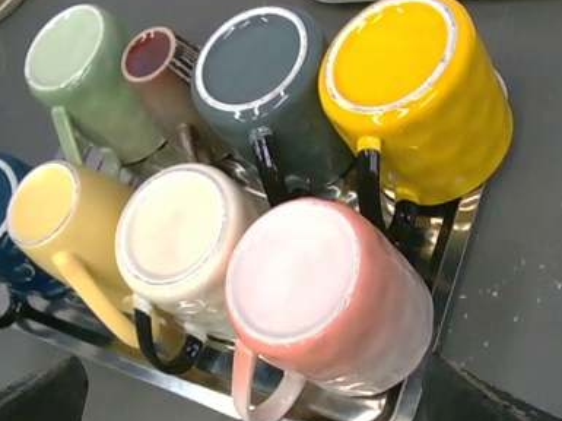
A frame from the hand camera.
Given a 0.17 meters finger opening, is the bright yellow mug at (412,92) too wide?
Answer: No.
Does moving the pink mug at (329,301) to where the green mug at (75,78) is mean moving it farther from the camera or closer to the camera?
Answer: Farther.
If the robot picked up the green mug at (75,78), would it need to carry it left or right to reach the bright yellow mug at (412,92)?
Answer: Right.
